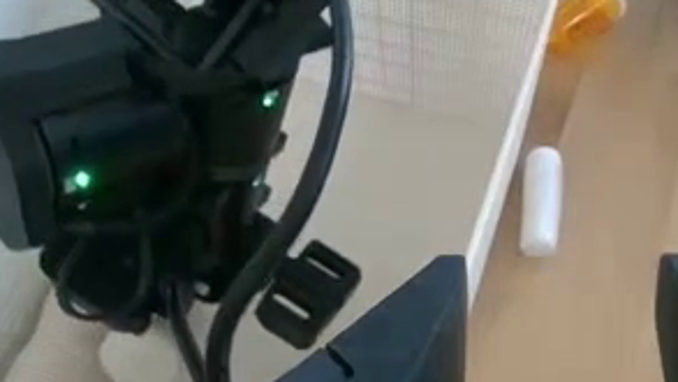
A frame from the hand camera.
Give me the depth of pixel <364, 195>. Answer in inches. Close to 21.4 inches.
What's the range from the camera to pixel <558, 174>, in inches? Roughly 20.3 inches.
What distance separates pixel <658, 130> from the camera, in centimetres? Roughly 54.5 centimetres.
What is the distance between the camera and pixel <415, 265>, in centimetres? Estimated at 51.2 centimetres.
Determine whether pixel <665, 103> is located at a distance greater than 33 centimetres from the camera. yes
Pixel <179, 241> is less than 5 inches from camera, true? no
